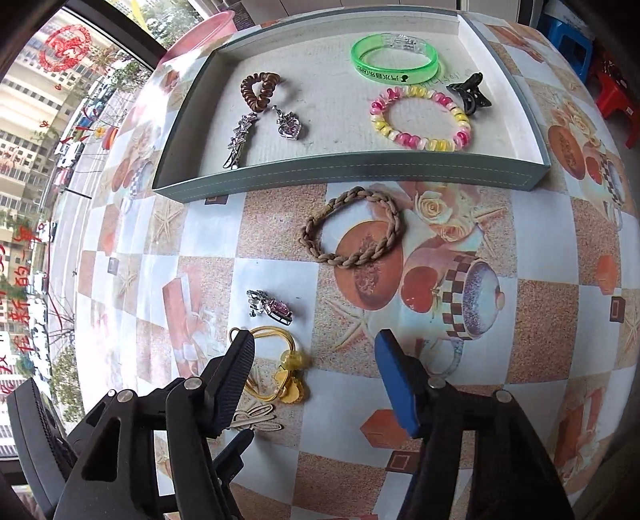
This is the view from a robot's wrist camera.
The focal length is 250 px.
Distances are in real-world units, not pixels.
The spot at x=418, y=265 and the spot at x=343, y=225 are 5.2 centimeters apart.
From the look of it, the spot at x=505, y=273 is 11.6 centimeters from the camera.
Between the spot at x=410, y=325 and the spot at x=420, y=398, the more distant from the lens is the spot at x=410, y=325.
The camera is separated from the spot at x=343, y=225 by 15.2 centimeters.
